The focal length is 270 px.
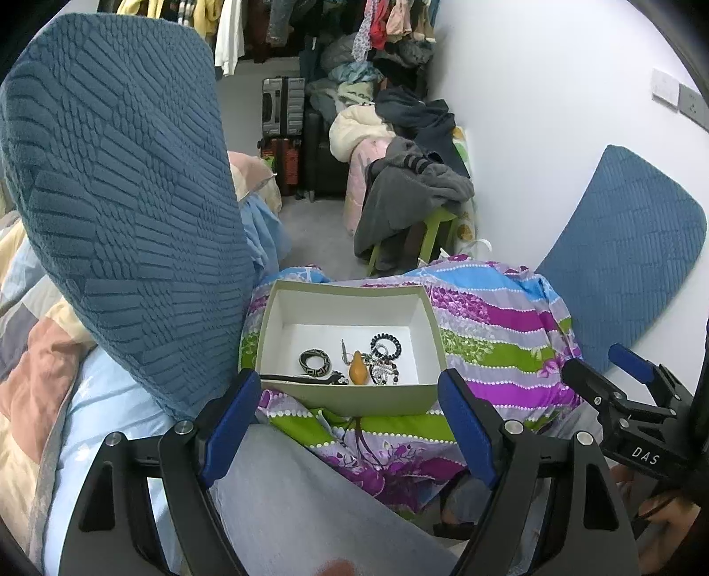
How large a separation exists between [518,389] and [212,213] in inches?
23.28

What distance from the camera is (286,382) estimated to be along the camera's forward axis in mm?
328

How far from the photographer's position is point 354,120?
1.21 m

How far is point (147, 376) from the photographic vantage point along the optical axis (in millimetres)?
183

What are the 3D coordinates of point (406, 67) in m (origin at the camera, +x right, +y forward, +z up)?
(0.353, 1.192, 1.395)

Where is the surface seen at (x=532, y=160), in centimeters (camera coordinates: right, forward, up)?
(60.1, 66.0, 44.8)

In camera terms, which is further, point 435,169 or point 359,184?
point 359,184

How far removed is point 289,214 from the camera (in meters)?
1.62

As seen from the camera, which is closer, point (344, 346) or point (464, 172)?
point (344, 346)

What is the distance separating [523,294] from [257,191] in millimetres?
731

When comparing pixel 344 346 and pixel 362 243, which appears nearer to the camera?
pixel 344 346

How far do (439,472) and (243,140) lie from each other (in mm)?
2450

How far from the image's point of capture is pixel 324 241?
4.728ft

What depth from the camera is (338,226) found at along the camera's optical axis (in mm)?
1561

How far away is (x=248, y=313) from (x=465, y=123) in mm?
1260

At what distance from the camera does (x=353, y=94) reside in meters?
1.22

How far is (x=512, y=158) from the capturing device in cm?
75.8

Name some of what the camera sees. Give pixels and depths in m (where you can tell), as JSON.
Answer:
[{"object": "open olive cardboard box", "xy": [350, 399], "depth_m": 0.328}, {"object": "dark bead bracelet", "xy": [387, 346]}, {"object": "striped floral cloth", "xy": [500, 337], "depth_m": 0.518}, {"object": "patterned bangle", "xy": [315, 360]}, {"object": "orange pendant", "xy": [356, 371], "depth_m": 0.417}, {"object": "white wall", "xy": [531, 111], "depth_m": 0.589}]
